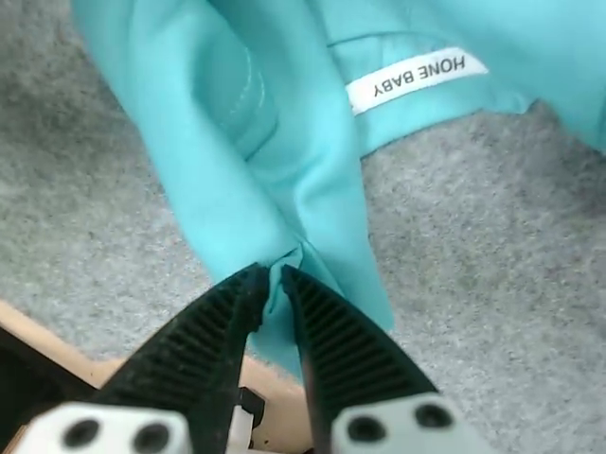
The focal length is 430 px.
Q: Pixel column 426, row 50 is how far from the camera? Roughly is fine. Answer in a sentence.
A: Pixel column 426, row 50 appears at a camera distance of 12 cm.
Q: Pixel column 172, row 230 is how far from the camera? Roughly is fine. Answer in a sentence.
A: Pixel column 172, row 230 appears at a camera distance of 15 cm.
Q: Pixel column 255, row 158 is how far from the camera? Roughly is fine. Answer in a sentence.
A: Pixel column 255, row 158 appears at a camera distance of 14 cm.
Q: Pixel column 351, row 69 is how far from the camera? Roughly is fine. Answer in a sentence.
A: Pixel column 351, row 69 appears at a camera distance of 13 cm.
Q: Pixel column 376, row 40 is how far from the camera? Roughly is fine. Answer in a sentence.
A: Pixel column 376, row 40 appears at a camera distance of 12 cm.
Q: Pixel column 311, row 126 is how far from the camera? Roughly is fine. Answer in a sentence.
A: Pixel column 311, row 126 appears at a camera distance of 13 cm.
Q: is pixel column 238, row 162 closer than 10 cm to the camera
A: nope
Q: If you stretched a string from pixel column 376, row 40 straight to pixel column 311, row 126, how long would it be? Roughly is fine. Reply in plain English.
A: Straight-line distance, pixel column 376, row 40 to pixel column 311, row 126: 3 cm.
